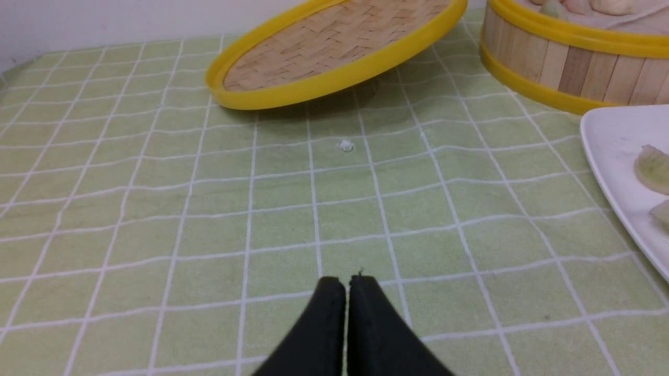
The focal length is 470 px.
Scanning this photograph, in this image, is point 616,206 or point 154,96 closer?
point 616,206

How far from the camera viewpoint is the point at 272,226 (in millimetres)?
331

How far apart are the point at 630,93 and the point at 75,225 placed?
1.432 feet

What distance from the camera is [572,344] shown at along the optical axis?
0.828 ft

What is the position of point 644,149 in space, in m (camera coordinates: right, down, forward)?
(0.217, -0.032, 0.334)

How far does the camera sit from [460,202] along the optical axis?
0.337 meters

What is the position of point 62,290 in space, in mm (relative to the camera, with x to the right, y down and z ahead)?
(-172, 60, 298)

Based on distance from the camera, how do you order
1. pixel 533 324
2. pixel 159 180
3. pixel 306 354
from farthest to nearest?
pixel 159 180 > pixel 533 324 > pixel 306 354

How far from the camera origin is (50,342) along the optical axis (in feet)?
0.885

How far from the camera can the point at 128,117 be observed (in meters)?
0.446

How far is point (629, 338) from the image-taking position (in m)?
0.253

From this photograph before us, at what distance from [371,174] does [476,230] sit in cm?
9.2

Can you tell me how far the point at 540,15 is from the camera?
39.1 cm

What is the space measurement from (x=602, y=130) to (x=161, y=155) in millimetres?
353

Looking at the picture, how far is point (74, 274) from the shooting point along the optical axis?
307 millimetres

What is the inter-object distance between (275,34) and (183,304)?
35.0 centimetres

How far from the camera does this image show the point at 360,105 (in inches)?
17.37

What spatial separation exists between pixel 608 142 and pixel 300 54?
29.8 centimetres

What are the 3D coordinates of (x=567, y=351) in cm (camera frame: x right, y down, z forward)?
(12.1, 8.3, 24.9)

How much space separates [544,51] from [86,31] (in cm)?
49.8

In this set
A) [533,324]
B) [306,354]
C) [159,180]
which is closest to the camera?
[306,354]

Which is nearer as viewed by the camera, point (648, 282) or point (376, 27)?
point (648, 282)

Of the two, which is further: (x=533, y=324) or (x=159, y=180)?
(x=159, y=180)
